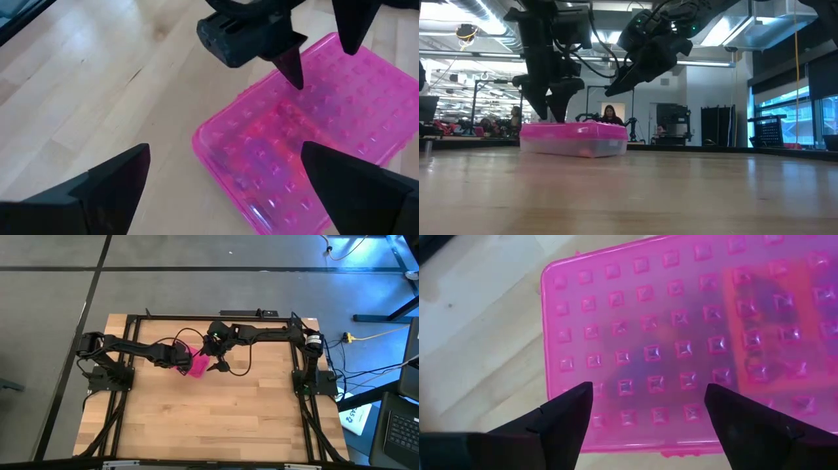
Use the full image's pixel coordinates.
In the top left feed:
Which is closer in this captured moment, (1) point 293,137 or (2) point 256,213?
(2) point 256,213

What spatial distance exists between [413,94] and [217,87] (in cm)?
21.4

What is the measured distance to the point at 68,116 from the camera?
268 millimetres

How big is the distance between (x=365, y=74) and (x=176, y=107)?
0.725 feet

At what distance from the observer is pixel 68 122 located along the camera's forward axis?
10.41 inches

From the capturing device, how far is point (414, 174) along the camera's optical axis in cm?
22.4

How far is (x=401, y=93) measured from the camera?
223 millimetres

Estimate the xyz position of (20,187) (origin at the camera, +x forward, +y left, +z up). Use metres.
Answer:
(0.229, 0.205, -0.076)

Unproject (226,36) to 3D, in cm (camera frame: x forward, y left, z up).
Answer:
(13.7, -1.1, 5.3)

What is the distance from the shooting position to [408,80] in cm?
22.7

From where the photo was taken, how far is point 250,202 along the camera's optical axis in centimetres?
19.0

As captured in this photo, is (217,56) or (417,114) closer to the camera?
(217,56)

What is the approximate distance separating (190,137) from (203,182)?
0.053m

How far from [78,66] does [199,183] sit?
24.4 cm

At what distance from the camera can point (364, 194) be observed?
7.2cm

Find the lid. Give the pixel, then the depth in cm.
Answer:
[278,147], 20.8 cm

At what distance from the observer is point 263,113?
223mm
